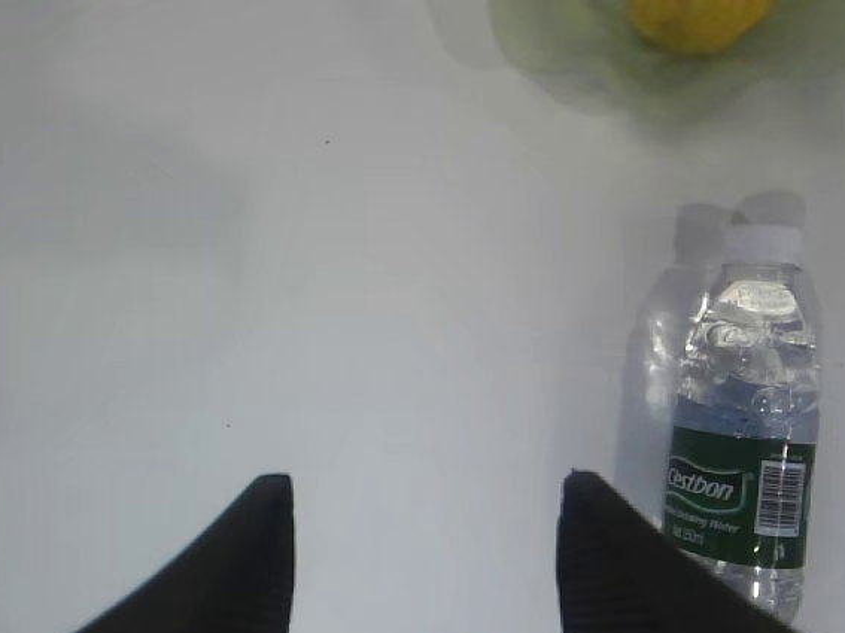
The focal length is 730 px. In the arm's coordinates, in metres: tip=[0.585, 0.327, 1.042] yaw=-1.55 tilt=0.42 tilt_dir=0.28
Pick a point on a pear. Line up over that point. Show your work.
Pear: at (698, 23)
Going straight down, the gripper lands at: (476, 413)
Gap right in the picture ~ 0.099 m
Gap up in the picture ~ 0.178 m
Picture right, in the arm's axes = (cos(yaw), sin(yaw)) = (cos(-1.55), sin(-1.55)) = (0.021, -1.000)
Picture up, in the arm's axes = (-sin(yaw), cos(yaw)) = (1.000, 0.021)
Move = gap right * picture right + gap up * picture up = 0.099 * (0.021, -1.000) + 0.178 * (1.000, 0.021) = (0.180, -0.095) m
New position = tip + move = (0.585, 0.327) + (0.180, -0.095) = (0.765, 0.232) m
Length of the move = sqrt(0.180**2 + (-0.095)**2) = 0.204 m
Lined up to begin with (within 0.02 m)? 0.204 >= 0.02, so no
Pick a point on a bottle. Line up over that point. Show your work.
Bottle: at (739, 432)
Going straight down, the gripper lands at: (476, 413)
Gap right in the picture ~ 0.114 m
Gap up in the picture ~ -0.002 m
Picture right, in the arm's axes = (cos(yaw), sin(yaw)) = (cos(-1.55), sin(-1.55)) = (0.021, -1.000)
Picture up, in the arm's axes = (-sin(yaw), cos(yaw)) = (1.000, 0.021)
Move = gap right * picture right + gap up * picture up = 0.114 * (0.021, -1.000) + (-0.002) * (1.000, 0.021) = (0.000, -0.114) m
New position = tip + move = (0.585, 0.327) + (0.000, -0.114) = (0.585, 0.213) m
Length of the move = sqrt(0.000**2 + (-0.114)**2) = 0.114 m
Lined up to begin with (within 0.02 m)? 0.114 >= 0.02, so no
